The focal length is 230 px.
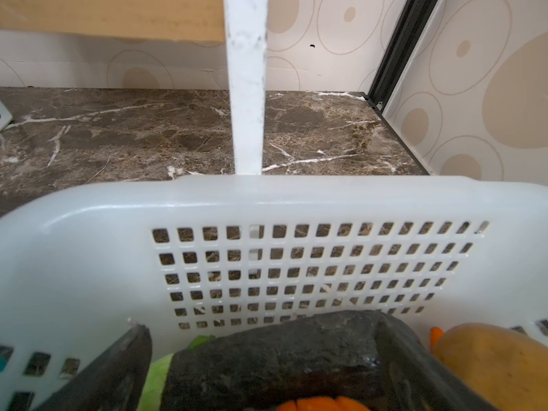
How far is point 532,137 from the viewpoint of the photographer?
253 mm

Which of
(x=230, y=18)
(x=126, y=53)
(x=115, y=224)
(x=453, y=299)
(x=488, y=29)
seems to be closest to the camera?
(x=230, y=18)

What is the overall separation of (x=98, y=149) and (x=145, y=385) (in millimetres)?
248

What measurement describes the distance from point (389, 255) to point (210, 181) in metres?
0.098

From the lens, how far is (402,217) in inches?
4.35

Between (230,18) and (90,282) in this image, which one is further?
(90,282)

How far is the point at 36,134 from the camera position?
0.253m

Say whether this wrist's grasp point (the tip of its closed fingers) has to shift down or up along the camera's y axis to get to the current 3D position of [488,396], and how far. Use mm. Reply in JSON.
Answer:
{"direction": "down", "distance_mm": 19}

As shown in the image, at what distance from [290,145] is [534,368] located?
25.4cm

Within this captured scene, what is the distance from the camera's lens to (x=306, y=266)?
0.121 m

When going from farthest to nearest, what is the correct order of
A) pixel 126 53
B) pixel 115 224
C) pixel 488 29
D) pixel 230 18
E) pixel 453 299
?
1. pixel 126 53
2. pixel 488 29
3. pixel 453 299
4. pixel 115 224
5. pixel 230 18

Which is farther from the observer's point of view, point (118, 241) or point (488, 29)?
point (488, 29)

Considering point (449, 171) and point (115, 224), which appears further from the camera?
point (449, 171)

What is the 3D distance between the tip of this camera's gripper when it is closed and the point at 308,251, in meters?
0.041

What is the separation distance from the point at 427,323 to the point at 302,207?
137mm

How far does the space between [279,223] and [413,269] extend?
87 mm

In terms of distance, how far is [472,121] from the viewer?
1.009 feet

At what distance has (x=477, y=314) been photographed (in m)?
0.149

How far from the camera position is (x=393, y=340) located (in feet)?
0.274

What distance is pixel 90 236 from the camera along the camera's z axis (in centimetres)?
8.4

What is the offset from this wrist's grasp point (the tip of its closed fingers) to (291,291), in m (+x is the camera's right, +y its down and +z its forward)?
(0.016, -0.003, 0.040)

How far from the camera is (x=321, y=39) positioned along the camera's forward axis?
1.245 feet

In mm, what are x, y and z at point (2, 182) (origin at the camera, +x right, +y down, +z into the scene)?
(-262, -21, 208)

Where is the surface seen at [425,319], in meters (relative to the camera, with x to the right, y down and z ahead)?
(0.104, 0.074, 0.164)

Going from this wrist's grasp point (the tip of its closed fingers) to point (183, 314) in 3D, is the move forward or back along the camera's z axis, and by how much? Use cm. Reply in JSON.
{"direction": "forward", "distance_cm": 3.4}

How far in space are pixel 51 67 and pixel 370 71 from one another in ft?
1.733

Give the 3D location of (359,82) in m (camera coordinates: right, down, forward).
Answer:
(0.160, -0.219, 0.441)
